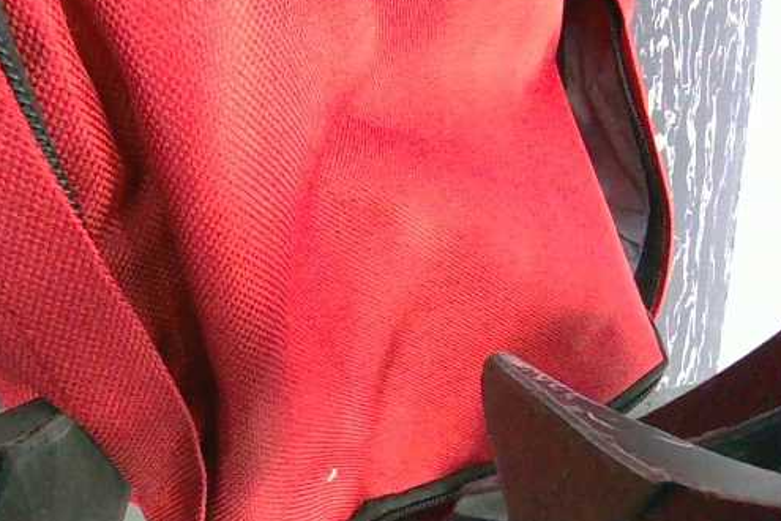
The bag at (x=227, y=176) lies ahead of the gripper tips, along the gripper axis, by 1.2 cm.
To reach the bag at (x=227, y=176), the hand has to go left.
